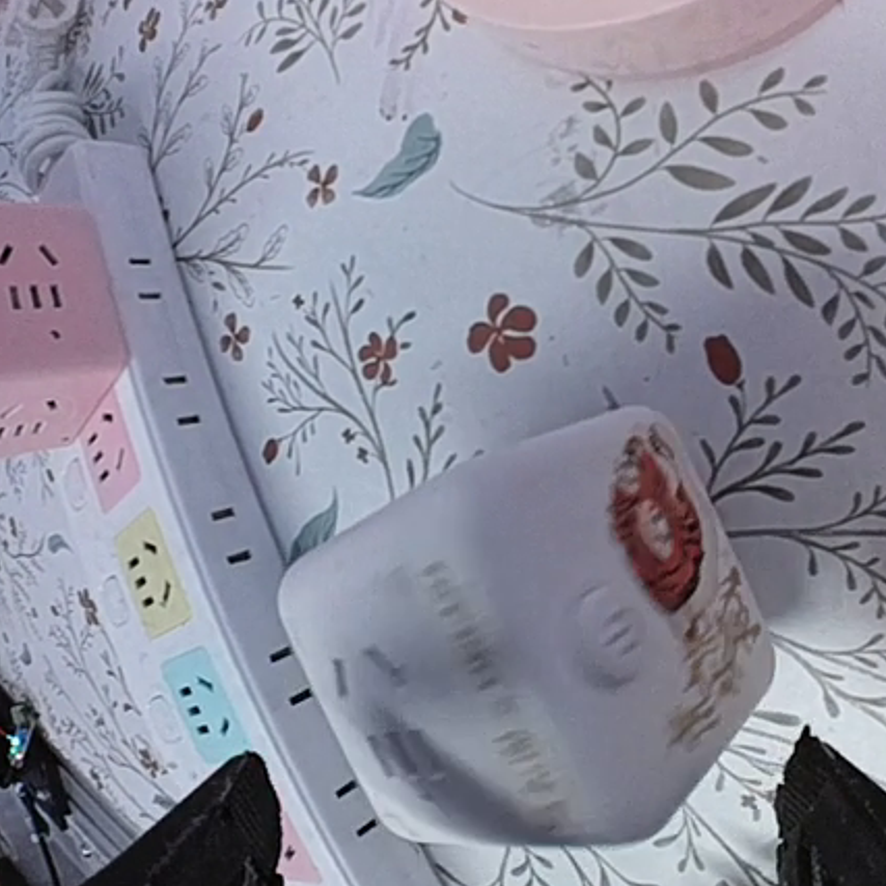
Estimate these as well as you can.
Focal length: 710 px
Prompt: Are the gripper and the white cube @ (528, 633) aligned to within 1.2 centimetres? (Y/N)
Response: N

